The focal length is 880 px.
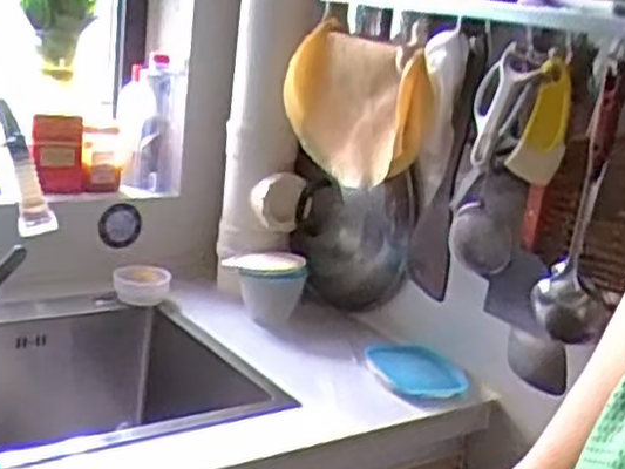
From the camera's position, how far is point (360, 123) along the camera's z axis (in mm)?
1255

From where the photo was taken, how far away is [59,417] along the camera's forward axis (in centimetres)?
136.3

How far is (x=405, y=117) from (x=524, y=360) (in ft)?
1.12

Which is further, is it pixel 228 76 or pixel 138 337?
pixel 228 76

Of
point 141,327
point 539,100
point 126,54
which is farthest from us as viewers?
point 126,54

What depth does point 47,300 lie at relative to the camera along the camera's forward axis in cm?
137.4

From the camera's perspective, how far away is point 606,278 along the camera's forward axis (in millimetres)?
943

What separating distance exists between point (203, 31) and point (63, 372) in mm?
601

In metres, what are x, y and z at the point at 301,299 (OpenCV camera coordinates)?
(-0.017, 0.106, 1.428)

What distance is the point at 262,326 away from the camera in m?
1.42

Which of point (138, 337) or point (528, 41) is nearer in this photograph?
point (528, 41)

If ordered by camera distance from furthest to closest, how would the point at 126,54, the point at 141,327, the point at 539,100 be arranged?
the point at 126,54
the point at 141,327
the point at 539,100

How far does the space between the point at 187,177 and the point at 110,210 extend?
0.16m

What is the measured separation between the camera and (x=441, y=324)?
4.614 ft

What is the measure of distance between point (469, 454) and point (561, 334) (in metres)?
0.30

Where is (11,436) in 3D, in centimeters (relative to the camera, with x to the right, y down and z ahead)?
(-45.5, 30.5, 132.2)

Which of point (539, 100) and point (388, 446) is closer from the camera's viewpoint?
point (539, 100)

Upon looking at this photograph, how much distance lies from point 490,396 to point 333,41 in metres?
0.55

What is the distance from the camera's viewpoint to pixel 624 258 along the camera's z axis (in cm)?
94.7

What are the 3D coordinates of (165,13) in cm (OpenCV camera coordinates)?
(-26.6, -40.0, 158.9)

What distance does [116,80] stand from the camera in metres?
1.58

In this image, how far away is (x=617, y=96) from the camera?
901 mm

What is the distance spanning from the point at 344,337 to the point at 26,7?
713mm
